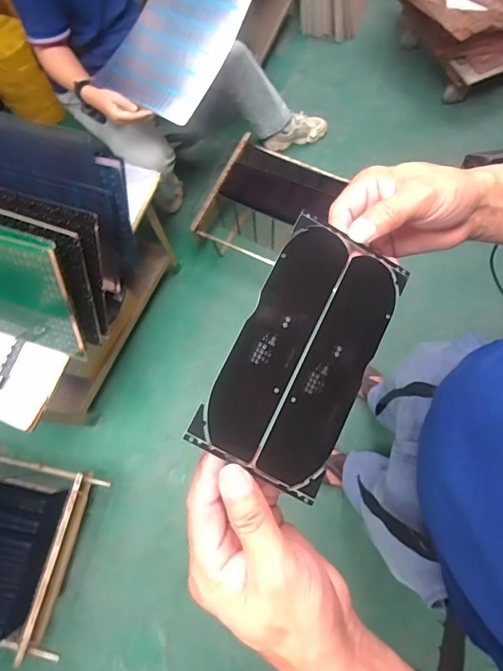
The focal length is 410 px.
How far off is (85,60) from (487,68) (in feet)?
4.996

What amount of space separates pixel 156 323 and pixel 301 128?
0.940 metres

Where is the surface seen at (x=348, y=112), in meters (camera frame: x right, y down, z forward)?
(0.399, -0.942, 1.589)

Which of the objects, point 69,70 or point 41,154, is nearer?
point 41,154

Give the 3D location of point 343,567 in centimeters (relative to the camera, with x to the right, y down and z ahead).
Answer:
(26.7, 65.7, 129.8)

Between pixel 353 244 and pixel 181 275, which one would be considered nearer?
pixel 353 244

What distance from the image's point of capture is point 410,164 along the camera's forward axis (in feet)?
0.947

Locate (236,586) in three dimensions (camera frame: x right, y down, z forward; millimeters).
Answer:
(-9, 131, 239)

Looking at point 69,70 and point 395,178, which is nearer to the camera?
point 395,178

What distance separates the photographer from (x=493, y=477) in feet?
0.941

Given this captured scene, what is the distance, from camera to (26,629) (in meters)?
1.095

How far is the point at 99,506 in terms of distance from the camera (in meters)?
1.339

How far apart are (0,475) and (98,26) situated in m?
1.232

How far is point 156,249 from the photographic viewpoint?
4.374ft

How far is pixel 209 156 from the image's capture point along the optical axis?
1677mm

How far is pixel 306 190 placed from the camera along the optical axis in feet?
4.160

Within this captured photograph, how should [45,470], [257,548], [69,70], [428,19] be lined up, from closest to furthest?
[257,548] → [69,70] → [45,470] → [428,19]

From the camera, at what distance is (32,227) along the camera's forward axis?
64.8 centimetres

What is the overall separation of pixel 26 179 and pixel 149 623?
131.3 centimetres

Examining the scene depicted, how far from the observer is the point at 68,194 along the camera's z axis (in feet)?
2.425

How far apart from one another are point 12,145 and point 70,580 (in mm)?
1203

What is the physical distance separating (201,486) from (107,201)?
2.085 ft

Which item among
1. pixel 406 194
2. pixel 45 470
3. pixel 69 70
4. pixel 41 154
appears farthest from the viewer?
pixel 45 470
